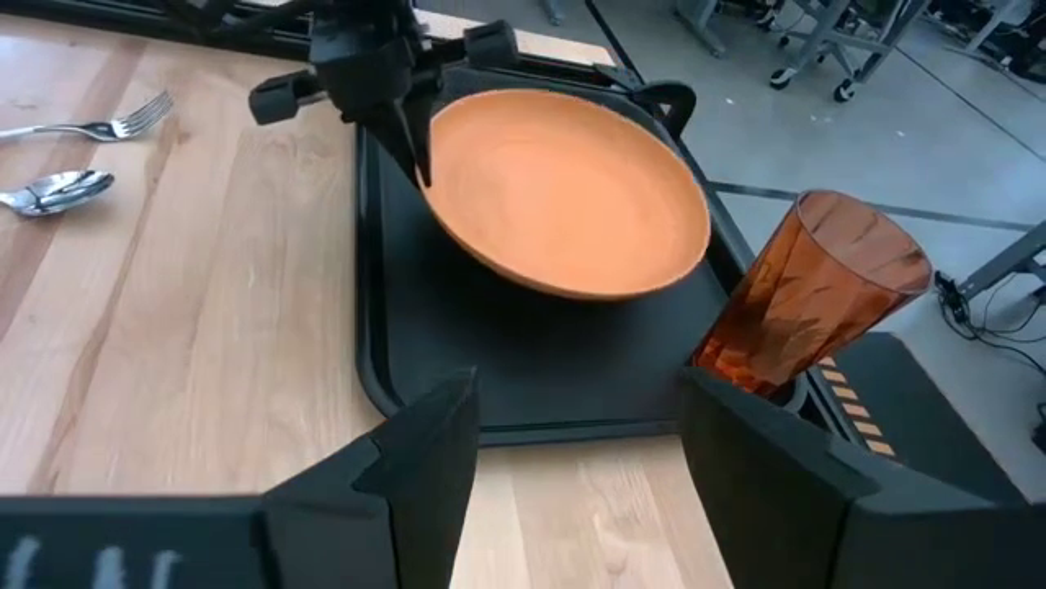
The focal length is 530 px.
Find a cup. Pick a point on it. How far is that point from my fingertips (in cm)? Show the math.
Where the fingertips would meet: pixel (575, 388), depth ≈ 10.9 cm
Cup: pixel (811, 295), depth ≈ 30.9 cm
Forward = object depth − fingertip depth = 30.9 − 10.9 = 20.0 cm
Right of the fingertips ≈ 15.8 cm
Down from the fingertips ≈ -2.0 cm
Distance = √(forward² + right² + down²) = √(20.0² + 15.8² + (-2.0)²) = 25.6 cm
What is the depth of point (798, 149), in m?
2.904
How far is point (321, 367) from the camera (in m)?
0.329
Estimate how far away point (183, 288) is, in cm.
33.6
